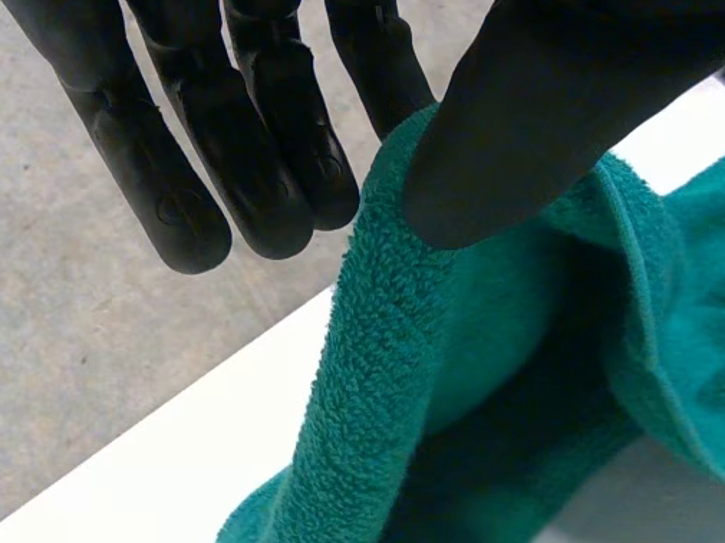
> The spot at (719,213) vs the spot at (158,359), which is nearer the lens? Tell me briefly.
The spot at (719,213) is closer to the camera.
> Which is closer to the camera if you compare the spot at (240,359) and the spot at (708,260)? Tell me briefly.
It looks like the spot at (708,260) is nearer.
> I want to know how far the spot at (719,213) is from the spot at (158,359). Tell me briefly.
About 59.4 cm, straight-line.
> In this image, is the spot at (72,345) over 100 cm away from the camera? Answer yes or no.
no
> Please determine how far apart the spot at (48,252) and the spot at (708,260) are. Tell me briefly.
Around 63.2 cm.
